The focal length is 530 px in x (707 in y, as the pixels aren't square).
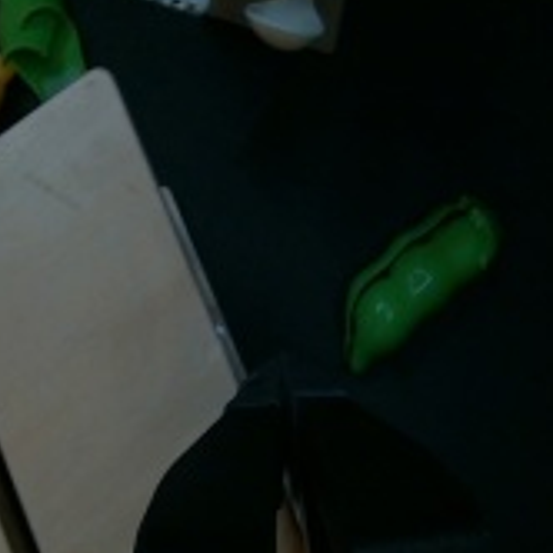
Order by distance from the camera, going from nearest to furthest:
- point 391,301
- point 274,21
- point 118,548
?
point 118,548, point 274,21, point 391,301

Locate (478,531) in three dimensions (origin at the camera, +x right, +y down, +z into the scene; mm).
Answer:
(28, 27, 73)

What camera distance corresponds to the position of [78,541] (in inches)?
5.60

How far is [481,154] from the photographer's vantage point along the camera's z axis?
250 millimetres

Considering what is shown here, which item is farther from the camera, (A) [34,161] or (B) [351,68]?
(B) [351,68]

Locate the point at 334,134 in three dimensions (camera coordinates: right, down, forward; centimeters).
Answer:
(2.7, -5.0, 25.1)

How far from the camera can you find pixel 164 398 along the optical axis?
0.482 feet

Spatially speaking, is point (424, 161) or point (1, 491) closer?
point (1, 491)

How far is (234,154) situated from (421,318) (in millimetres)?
102

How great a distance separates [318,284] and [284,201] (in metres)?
0.033

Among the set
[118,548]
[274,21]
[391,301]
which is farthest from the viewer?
[391,301]

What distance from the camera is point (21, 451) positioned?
145 millimetres

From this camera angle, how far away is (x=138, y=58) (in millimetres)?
257

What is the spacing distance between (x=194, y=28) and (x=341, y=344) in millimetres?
135

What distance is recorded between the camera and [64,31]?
0.833 ft

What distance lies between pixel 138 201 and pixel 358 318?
0.365ft

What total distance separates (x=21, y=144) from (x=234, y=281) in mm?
109

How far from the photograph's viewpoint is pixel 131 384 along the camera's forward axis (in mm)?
147

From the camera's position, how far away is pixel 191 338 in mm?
149

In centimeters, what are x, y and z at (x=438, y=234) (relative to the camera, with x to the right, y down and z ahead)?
(6.9, -1.3, 22.9)

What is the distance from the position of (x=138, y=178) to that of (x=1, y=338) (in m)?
0.053

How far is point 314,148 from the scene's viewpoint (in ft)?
0.822
